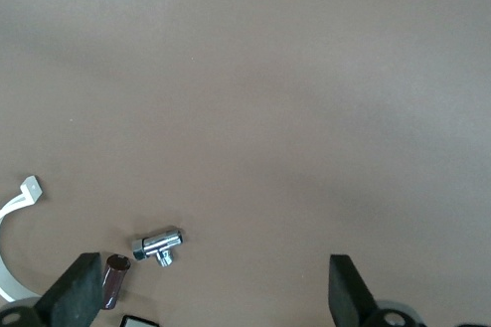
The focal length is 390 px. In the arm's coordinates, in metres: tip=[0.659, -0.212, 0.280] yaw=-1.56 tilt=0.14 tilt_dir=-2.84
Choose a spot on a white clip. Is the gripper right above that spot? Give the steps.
White clip: at (12, 290)
Going straight down, the gripper lands at: (220, 130)
Offset right in the picture ≈ -0.263 m
Offset up in the picture ≈ -0.194 m
Picture right, in the arm's axes = (cos(yaw), sin(yaw)) = (cos(-1.56), sin(-1.56)) = (0.011, -1.000)
Picture up, in the arm's axes = (-sin(yaw), cos(yaw)) = (1.000, 0.011)
Move = offset right · picture right + offset up · picture up = -0.263 · (0.011, -1.000) + (-0.194) · (1.000, 0.011) = (-0.197, 0.261) m
Goal = tip + move = (0.659, -0.212) + (-0.197, 0.261) = (0.462, 0.049) m
Distance to move = √((-0.197)² + 0.261²) = 0.327 m
Lined up (within 0.02 m)? 0.327 ≥ 0.02, so no
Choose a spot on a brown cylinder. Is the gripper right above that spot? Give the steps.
Brown cylinder: at (118, 264)
Going straight down, the gripper lands at: (220, 130)
Offset right in the picture ≈ -0.128 m
Offset up in the picture ≈ -0.162 m
Picture right, in the arm's axes = (cos(yaw), sin(yaw)) = (cos(-1.56), sin(-1.56)) = (0.011, -1.000)
Picture up, in the arm's axes = (-sin(yaw), cos(yaw)) = (1.000, 0.011)
Move = offset right · picture right + offset up · picture up = -0.128 · (0.011, -1.000) + (-0.162) · (1.000, 0.011) = (-0.163, 0.126) m
Goal = tip + move = (0.659, -0.212) + (-0.163, 0.126) = (0.496, -0.086) m
Distance to move = √((-0.163)² + 0.126²) = 0.206 m
Lined up (within 0.02 m)? 0.206 ≥ 0.02, so no
